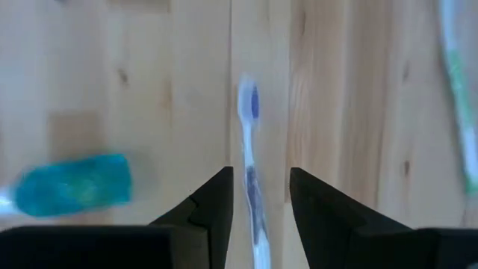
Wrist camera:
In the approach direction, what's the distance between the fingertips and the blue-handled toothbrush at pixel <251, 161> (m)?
0.074 metres forward.
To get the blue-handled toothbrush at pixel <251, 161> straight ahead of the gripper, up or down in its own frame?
Down.
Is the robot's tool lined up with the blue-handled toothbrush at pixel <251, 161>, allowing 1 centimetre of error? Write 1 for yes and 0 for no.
0
